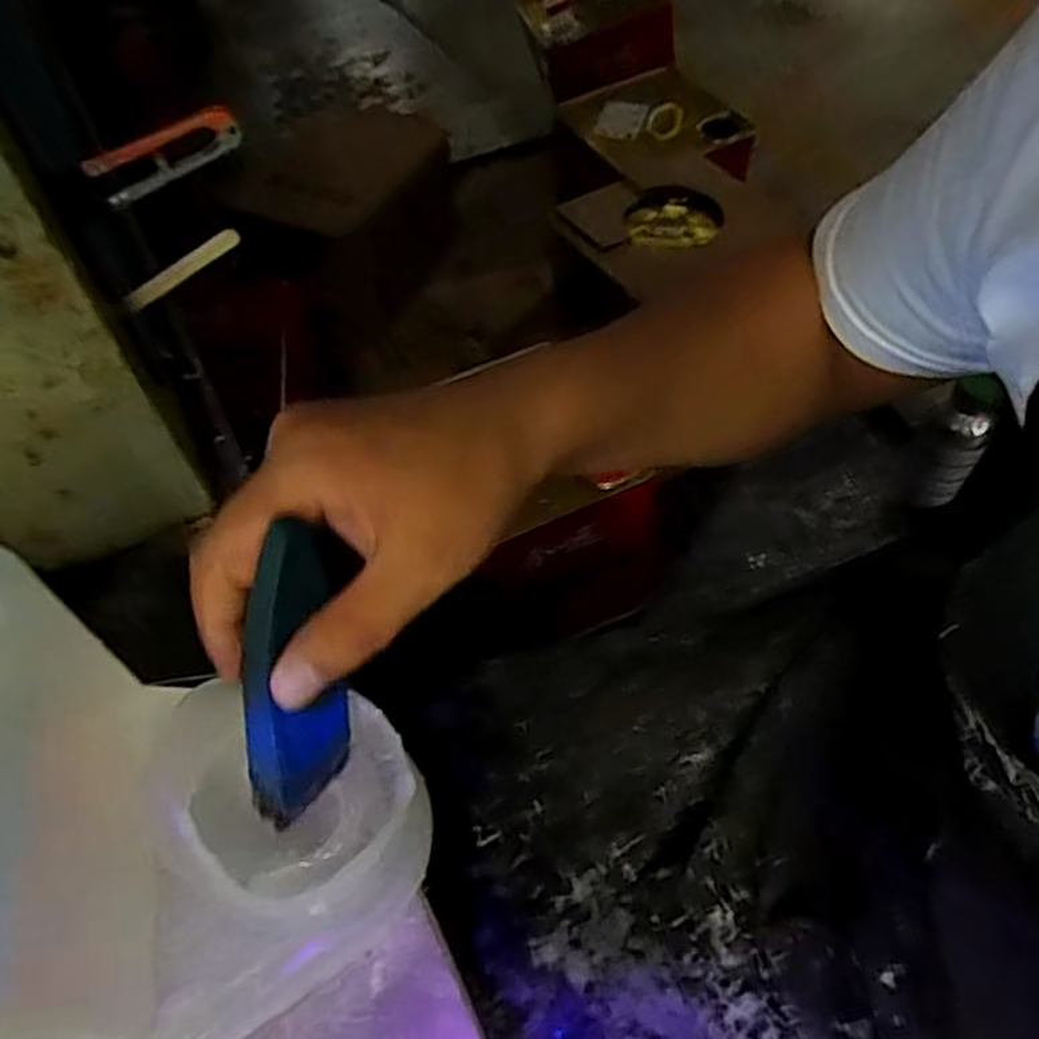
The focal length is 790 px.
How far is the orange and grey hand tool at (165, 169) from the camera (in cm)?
35.4
